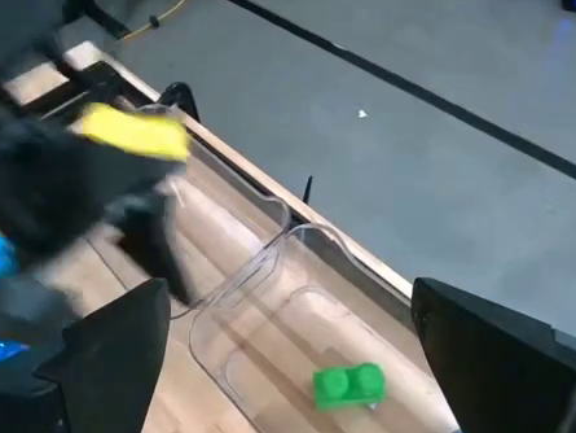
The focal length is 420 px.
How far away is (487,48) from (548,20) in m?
0.45

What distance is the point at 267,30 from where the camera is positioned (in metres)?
2.35

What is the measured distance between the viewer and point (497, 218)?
1620 mm

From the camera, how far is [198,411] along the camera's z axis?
1.327 feet

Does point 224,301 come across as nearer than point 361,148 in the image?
Yes

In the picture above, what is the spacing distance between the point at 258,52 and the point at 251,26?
25.7cm

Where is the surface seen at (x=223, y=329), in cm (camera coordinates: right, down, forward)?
(-7.1, 12.3, 45.2)

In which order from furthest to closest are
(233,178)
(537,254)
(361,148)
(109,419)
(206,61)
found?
(206,61) > (361,148) > (537,254) > (233,178) > (109,419)

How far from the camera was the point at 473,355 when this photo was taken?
0.276 feet

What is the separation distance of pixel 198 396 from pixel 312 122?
64.59 inches

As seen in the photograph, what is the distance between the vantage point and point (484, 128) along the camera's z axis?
1895mm

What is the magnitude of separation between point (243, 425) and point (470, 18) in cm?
260.5

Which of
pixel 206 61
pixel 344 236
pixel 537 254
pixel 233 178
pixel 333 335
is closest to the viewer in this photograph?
pixel 333 335

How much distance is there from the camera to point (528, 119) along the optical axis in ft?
6.34

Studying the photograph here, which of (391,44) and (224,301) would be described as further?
(391,44)

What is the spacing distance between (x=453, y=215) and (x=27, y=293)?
63.31 inches

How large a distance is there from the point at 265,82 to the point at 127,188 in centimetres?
198.8

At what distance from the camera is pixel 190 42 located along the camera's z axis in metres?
2.30

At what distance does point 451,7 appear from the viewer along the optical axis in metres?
2.47

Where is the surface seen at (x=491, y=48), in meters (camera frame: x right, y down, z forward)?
(1.035, -0.859, 2.246)

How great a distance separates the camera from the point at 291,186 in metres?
1.72

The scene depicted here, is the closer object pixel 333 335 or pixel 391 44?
pixel 333 335

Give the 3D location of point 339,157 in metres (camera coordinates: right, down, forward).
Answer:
(0.213, -0.247, 1.804)
